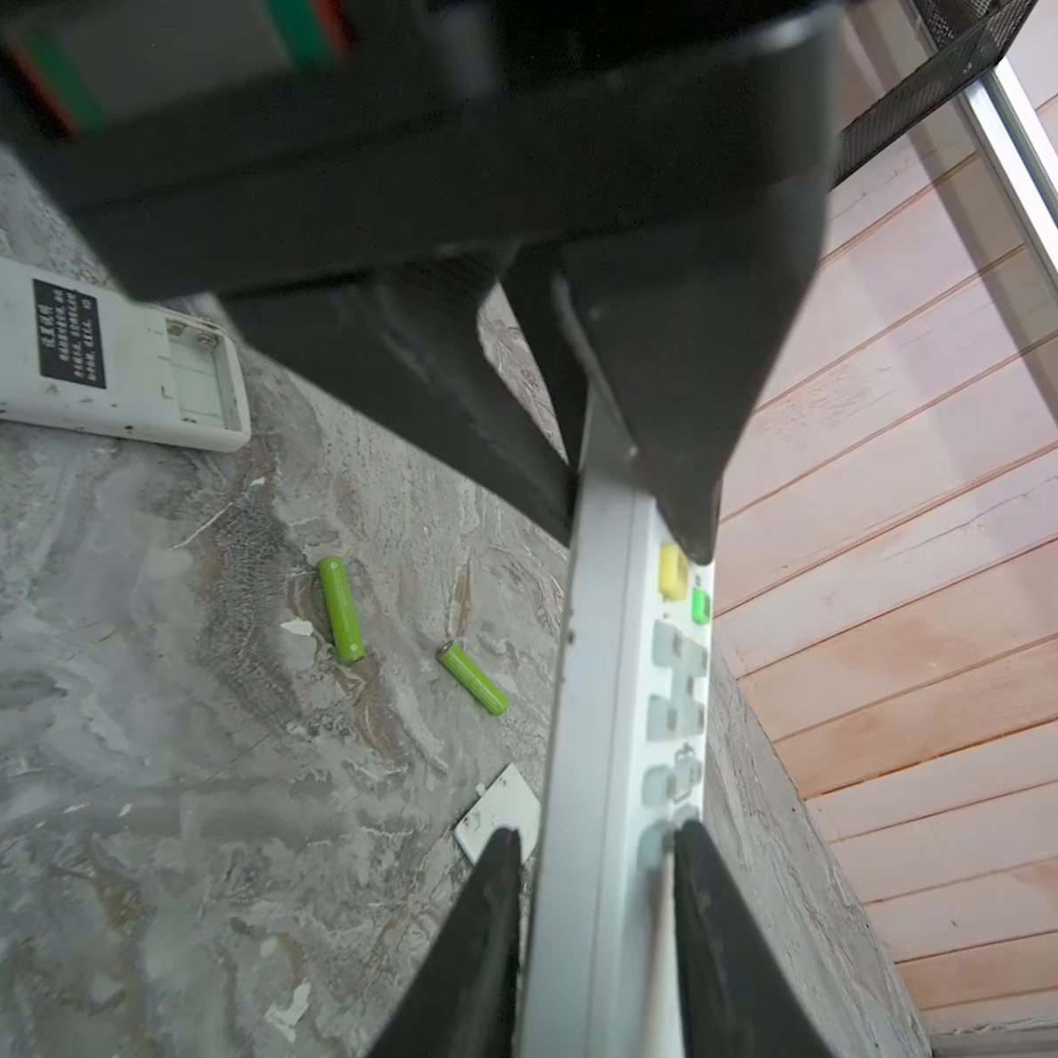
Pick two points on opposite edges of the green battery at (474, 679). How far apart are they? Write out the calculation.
Real size ≈ 4.4 cm
Endpoints: (442, 646), (505, 711)
Apparent size = sqrt((505 - 442)^2 + (711 - 646)^2) = 91 px
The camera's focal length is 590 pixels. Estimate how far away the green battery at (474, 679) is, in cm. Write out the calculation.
Distance = focal length * real size / apparent size = 590 * 4.4 / 91 = 28.5 cm
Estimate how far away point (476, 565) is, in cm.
34.2
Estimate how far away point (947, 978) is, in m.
0.598
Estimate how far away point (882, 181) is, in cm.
47.7
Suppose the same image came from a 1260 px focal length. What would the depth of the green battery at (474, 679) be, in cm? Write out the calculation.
Distance = focal length * real size / apparent size = 1260 * 4.4 / 91 = 60.9 cm
